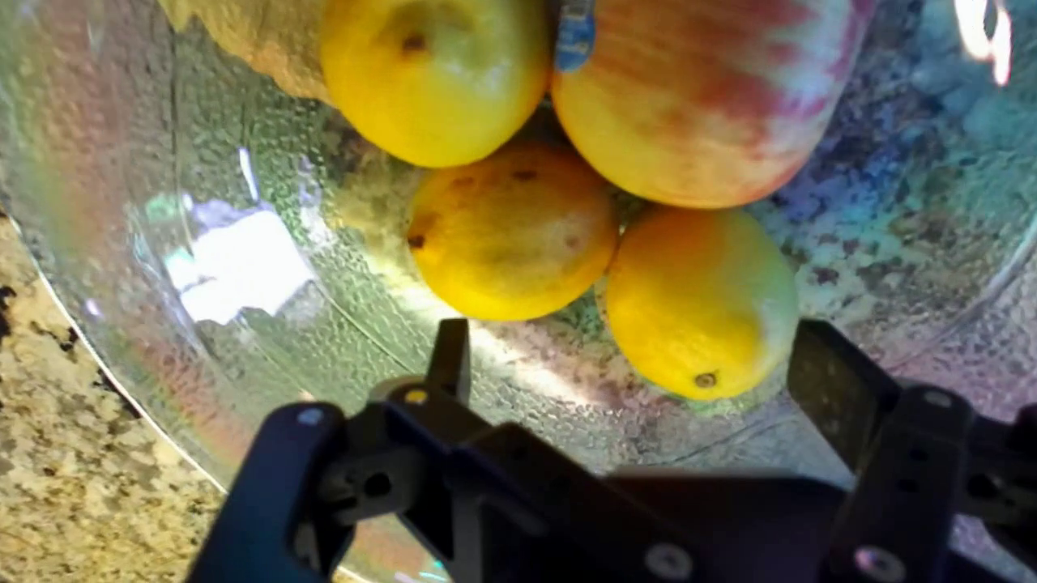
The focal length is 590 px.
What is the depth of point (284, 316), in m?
0.202
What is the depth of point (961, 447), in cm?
9.6
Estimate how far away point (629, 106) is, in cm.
13.3
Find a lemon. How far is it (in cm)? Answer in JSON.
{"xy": [437, 63], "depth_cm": 13.4}
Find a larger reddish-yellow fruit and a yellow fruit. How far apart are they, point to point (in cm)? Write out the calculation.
Larger reddish-yellow fruit: pixel (697, 100), depth: about 12.5 cm
Yellow fruit: pixel (700, 288), depth: about 16.5 cm
Difference in the image plane: about 4.1 cm
Depth difference = 16.5 - 12.5 = 4.0 cm
Total distance = sqrt(difference in the image plane^2 + depth difference^2) = sqrt(4.1^2 + 4.0^2) = 5.7 cm
